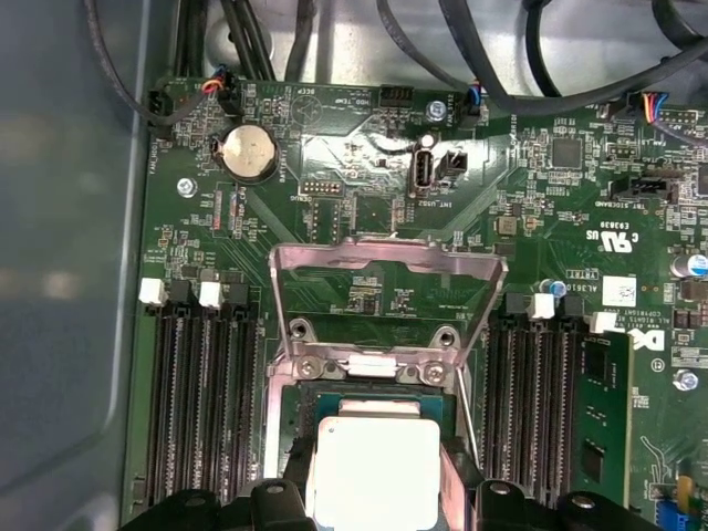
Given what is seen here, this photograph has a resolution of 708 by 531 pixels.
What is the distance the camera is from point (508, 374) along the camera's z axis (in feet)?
0.53

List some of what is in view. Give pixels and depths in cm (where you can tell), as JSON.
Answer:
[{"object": "green motherboard", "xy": [331, 188], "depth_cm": 16.9}, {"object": "small square chip", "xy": [374, 471], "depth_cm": 14.9}, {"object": "cpu cover", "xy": [387, 258]}]

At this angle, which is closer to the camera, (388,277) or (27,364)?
(27,364)

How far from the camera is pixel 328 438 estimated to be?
0.15m

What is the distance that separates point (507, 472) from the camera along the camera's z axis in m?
0.16

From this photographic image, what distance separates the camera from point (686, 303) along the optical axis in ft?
0.55

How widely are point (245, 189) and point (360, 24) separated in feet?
0.29

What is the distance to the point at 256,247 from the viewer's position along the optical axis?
167 mm

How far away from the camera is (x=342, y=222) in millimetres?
168

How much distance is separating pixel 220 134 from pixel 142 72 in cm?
3.6

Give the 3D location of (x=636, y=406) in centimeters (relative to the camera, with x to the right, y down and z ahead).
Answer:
(10.9, 5.2, 16.6)

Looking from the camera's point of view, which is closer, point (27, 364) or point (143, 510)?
point (27, 364)

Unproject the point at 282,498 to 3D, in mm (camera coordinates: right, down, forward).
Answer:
(-16, 51, 98)

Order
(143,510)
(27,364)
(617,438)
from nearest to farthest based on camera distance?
(27,364), (617,438), (143,510)

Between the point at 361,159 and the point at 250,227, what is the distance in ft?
0.16

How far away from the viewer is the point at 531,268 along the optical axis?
0.17m

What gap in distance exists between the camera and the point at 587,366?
155mm
